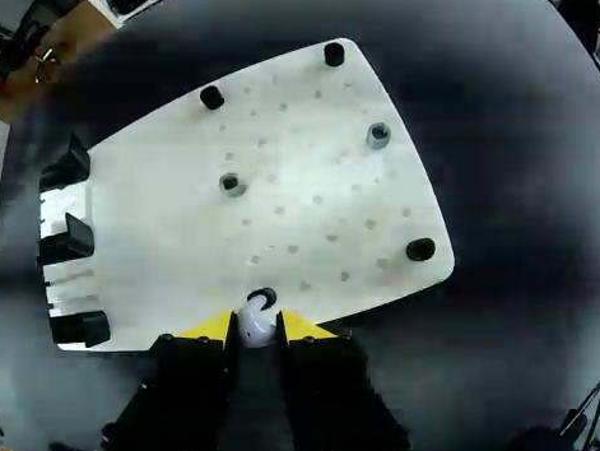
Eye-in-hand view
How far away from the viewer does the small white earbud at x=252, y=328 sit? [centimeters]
8.7 centimeters
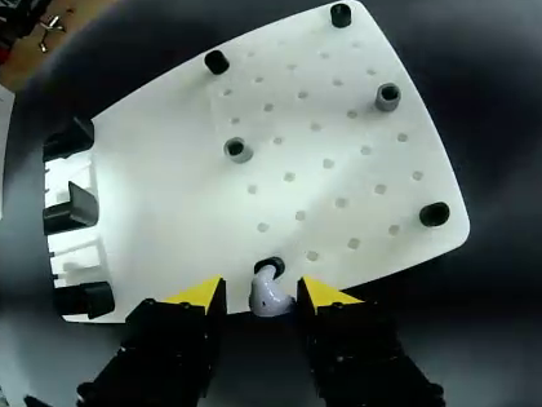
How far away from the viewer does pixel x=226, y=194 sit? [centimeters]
14.1 centimeters
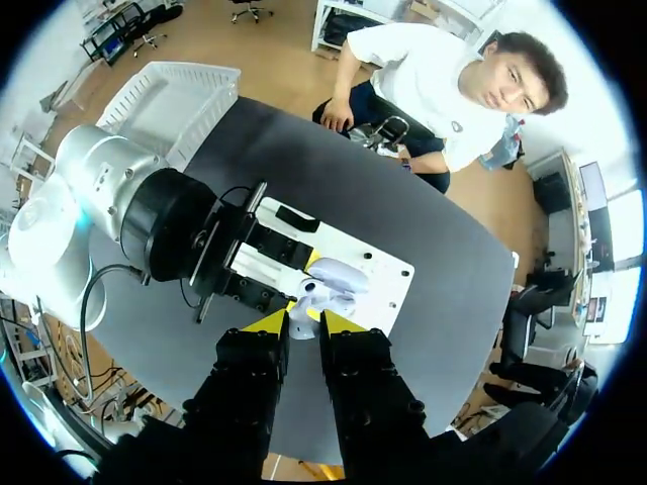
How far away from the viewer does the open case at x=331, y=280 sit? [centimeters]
15.4 centimeters
